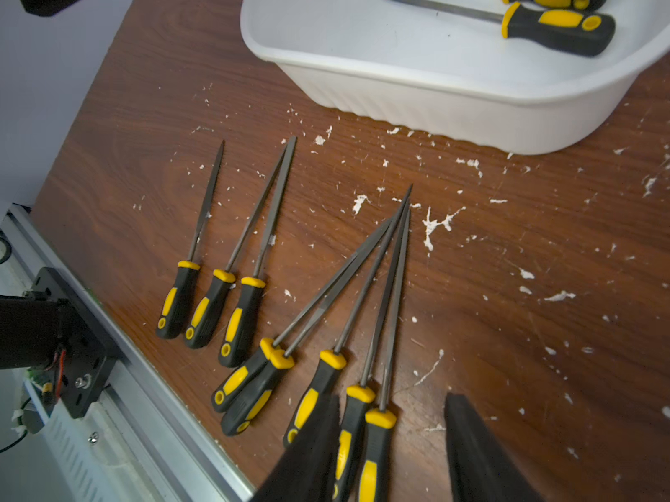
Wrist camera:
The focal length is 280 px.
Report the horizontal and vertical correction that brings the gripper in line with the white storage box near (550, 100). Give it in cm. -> 6.4 centimetres right / 8.8 centimetres up
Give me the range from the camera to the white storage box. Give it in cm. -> 10.8 centimetres
